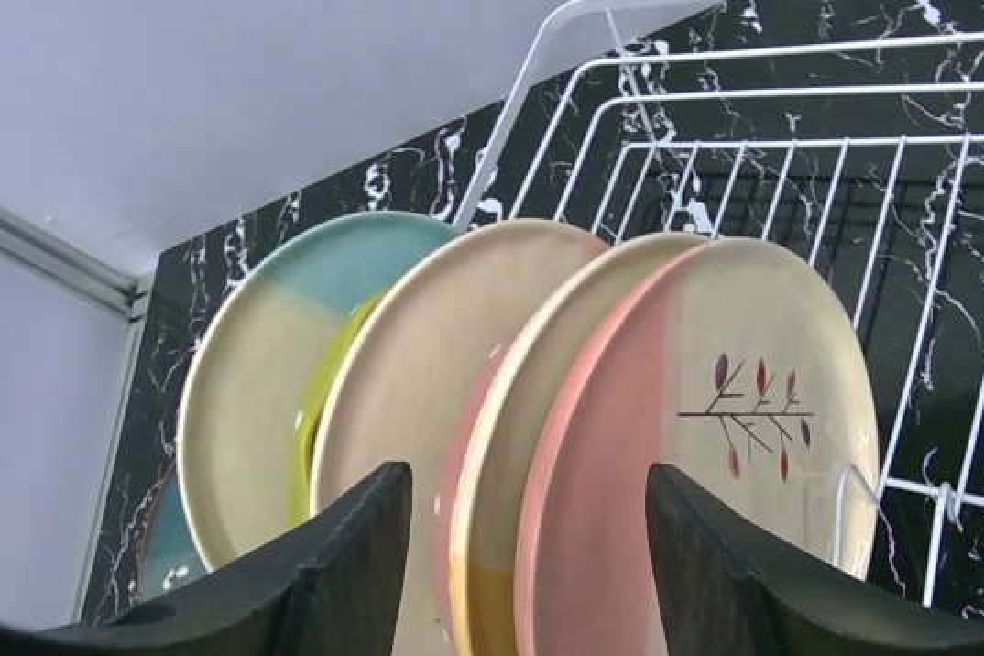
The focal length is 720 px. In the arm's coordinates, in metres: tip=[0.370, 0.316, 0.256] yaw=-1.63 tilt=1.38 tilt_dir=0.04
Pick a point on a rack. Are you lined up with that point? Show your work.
Rack: pixel (900, 196)
Where the gripper would land if it went straight down: (771, 639)
Error right in the picture: about 0.107 m
Error up in the picture: about 0.226 m
Picture right, in the arm's axes = (cos(yaw), sin(yaw)) = (cos(-1.63), sin(-1.63)) = (-0.059, -0.998)
Picture up, in the arm's axes = (-sin(yaw), cos(yaw)) = (0.998, -0.059)
Move = error right * picture right + error up * picture up = 0.107 * (-0.059, -0.998) + 0.226 * (0.998, -0.059) = (0.219, -0.120) m
Target = tip + move = (0.370, 0.316) + (0.219, -0.120) = (0.589, 0.196) m
Distance to move = sqrt(0.219^2 + (-0.120)^2) = 0.250 m
Lined up (within 0.02 m)? 0.250 >= 0.02, so no
